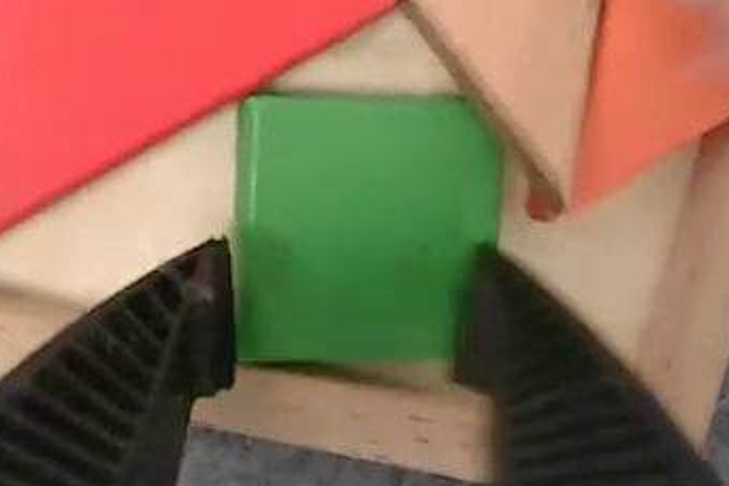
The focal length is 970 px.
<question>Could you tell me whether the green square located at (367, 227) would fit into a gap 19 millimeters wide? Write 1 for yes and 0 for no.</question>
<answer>0</answer>
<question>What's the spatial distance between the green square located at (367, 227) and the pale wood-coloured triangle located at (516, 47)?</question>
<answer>32 millimeters.</answer>
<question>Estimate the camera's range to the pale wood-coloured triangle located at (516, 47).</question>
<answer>131 millimeters.</answer>
